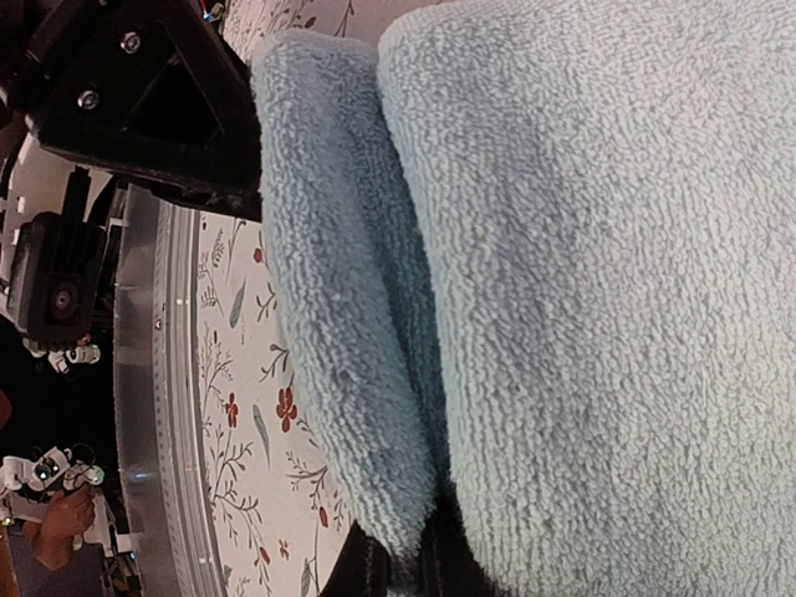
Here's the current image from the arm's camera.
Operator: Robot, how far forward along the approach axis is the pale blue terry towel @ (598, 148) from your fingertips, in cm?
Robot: 1.9 centimetres.
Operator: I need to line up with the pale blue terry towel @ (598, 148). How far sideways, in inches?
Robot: Right by 1.5 inches.
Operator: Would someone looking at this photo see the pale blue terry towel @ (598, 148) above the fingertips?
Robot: Yes.
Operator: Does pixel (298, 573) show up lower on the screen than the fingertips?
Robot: Yes.
